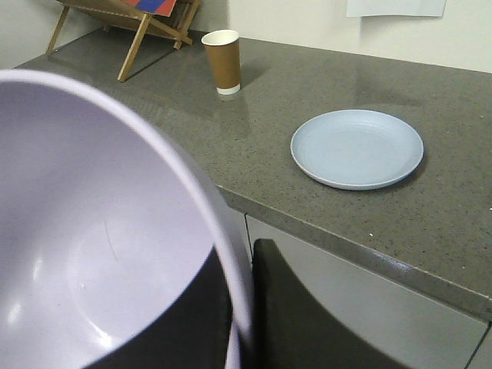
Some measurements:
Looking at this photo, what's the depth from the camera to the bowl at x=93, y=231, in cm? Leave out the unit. 15.8
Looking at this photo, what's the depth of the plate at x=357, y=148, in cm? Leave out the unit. 69.9
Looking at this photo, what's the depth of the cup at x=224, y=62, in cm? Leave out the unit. 87.9
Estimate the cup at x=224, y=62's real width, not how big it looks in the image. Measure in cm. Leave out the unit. 7.3
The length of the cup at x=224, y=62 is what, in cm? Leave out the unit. 15.2
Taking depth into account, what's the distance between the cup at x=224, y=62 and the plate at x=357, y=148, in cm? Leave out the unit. 37.7
